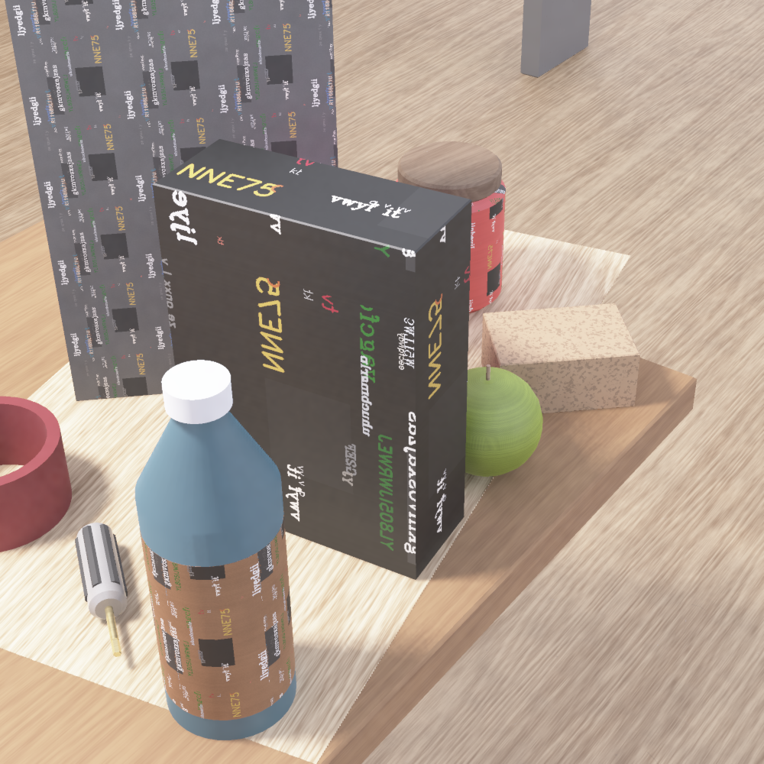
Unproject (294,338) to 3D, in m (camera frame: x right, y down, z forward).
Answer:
(-0.046, -0.023, 0.728)

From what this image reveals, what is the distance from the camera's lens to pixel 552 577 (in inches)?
69.94

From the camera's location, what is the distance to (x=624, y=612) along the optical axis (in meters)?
1.723

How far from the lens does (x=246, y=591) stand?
0.637m

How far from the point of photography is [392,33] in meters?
3.320

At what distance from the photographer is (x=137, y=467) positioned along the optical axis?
2.849 ft

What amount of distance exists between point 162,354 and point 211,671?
305mm

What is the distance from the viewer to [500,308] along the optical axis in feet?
3.330

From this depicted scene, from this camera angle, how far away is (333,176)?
2.371 ft

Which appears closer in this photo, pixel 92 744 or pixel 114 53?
pixel 92 744

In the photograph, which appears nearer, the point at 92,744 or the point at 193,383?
the point at 193,383

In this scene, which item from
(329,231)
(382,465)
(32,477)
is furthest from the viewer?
(32,477)

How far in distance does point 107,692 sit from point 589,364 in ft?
1.210

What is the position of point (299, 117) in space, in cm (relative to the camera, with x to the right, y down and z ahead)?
(-5.0, -15.9, 82.9)

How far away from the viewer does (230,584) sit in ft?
2.066

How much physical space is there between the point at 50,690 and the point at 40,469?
0.449ft

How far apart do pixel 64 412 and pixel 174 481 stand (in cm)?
33.2
